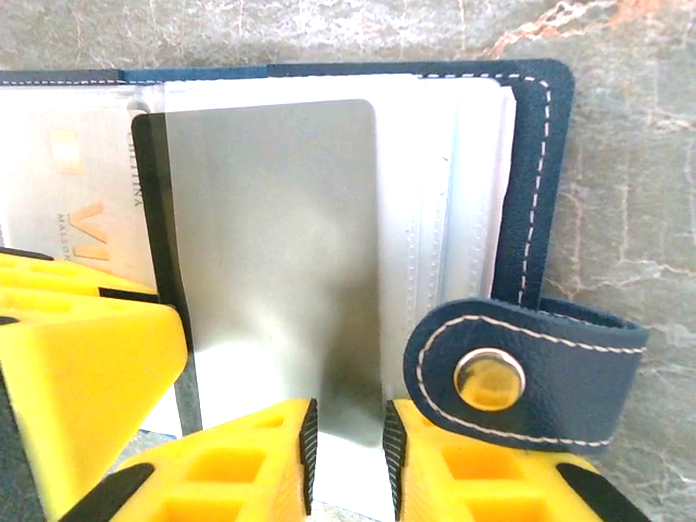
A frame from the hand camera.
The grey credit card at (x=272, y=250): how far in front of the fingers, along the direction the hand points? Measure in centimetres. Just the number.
1.2
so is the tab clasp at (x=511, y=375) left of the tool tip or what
No
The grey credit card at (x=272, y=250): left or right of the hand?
left
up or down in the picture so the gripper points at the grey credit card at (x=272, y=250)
up
